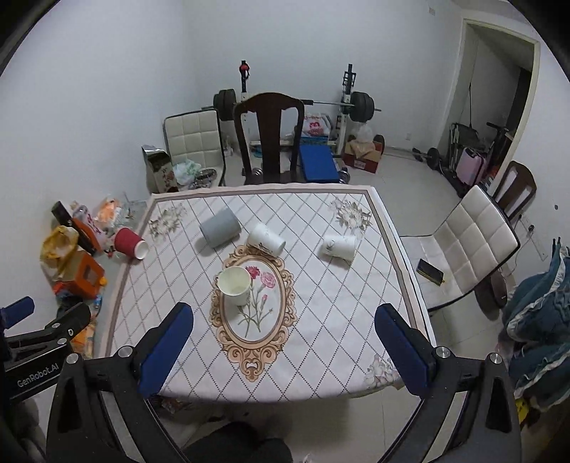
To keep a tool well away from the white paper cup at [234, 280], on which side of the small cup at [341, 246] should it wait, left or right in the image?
Right.
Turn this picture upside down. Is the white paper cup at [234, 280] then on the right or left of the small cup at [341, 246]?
Right.
